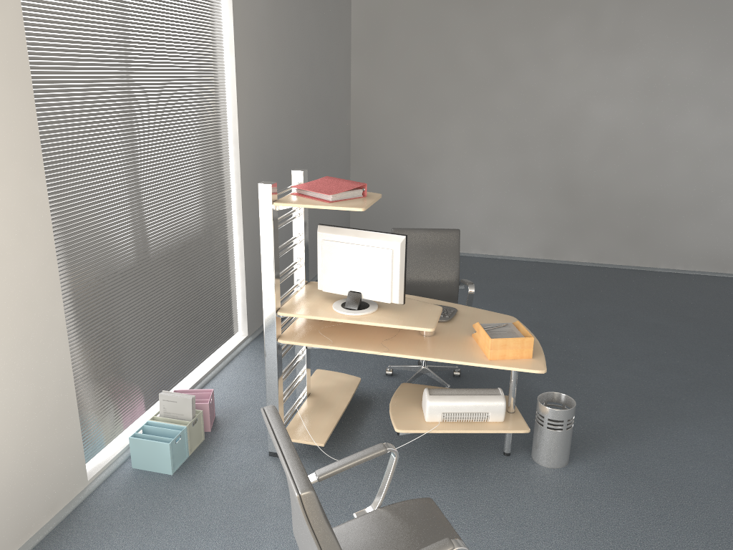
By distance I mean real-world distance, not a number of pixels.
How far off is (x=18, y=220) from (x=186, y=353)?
183 cm

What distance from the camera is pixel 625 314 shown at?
588cm

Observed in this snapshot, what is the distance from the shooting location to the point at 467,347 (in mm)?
3324

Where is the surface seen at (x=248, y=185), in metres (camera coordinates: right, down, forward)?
(-0.91, -0.70, 4.92)

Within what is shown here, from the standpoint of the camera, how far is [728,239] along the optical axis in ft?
22.8

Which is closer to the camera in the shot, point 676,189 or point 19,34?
point 19,34

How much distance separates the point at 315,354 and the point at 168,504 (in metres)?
1.91

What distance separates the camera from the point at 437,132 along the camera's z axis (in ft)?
24.2

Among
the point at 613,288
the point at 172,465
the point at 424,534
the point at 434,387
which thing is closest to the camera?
the point at 424,534

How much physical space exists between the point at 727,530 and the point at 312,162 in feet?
15.2

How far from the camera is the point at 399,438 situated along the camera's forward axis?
3.82 m

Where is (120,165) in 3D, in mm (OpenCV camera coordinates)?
(-1339, -598, 3456)

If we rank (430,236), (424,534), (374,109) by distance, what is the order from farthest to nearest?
(374,109) → (430,236) → (424,534)

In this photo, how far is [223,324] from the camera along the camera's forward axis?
16.0 feet

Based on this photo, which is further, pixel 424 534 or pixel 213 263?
pixel 213 263

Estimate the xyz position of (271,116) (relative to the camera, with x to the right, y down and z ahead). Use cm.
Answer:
(-78, -131, 524)

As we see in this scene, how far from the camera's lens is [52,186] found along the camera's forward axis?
2967mm

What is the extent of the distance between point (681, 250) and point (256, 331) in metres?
4.84

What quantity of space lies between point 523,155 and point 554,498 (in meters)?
4.71

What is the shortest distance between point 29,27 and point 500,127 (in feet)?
17.6

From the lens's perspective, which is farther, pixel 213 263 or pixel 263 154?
pixel 263 154

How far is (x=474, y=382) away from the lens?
4.53 metres

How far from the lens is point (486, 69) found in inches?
277
